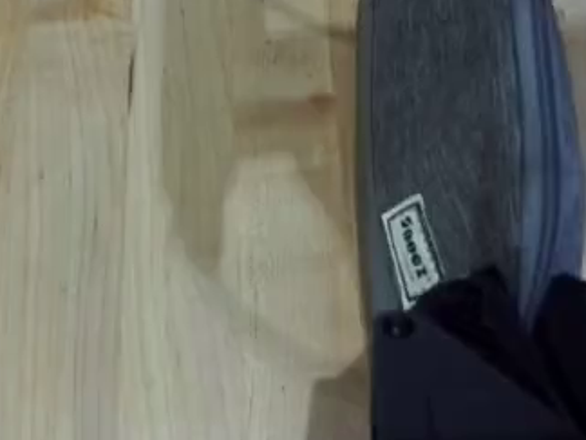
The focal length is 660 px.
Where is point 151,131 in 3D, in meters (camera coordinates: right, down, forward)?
(-0.060, -0.038, 0.293)

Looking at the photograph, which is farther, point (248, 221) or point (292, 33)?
point (292, 33)

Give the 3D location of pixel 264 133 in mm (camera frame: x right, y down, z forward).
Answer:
(-12, -38, 295)

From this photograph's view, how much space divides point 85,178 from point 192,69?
6.9cm

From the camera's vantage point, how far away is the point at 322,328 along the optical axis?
0.259 m

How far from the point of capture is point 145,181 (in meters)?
0.283

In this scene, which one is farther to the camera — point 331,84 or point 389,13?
point 331,84

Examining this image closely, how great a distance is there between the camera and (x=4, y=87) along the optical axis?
0.983ft

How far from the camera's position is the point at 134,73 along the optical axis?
1.002 ft

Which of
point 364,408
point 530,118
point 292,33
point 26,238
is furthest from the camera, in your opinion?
point 292,33

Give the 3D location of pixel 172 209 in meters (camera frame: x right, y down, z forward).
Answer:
(-0.049, -0.004, 0.279)

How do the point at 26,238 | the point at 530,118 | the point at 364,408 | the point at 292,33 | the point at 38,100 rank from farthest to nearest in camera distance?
the point at 292,33 → the point at 38,100 → the point at 26,238 → the point at 364,408 → the point at 530,118

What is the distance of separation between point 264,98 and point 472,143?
0.121m

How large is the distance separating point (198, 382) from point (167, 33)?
0.163 meters

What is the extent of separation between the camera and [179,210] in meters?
0.278

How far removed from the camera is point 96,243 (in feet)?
0.889

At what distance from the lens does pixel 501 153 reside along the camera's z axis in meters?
0.201

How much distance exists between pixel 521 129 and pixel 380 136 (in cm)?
5.7

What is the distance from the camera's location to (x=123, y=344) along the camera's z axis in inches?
10.02

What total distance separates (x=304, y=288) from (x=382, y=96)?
0.082 m

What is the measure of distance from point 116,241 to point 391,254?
4.47 inches

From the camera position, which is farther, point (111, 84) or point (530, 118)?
point (111, 84)

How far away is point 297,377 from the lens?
25.1 cm
